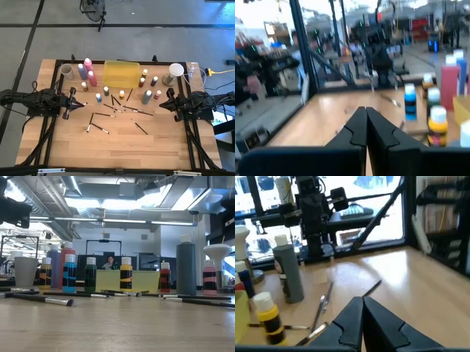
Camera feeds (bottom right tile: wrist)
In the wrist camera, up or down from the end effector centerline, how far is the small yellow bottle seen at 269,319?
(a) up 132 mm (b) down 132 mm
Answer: (b) down 132 mm
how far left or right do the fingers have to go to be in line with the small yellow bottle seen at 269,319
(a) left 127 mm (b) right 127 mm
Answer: (a) left 127 mm
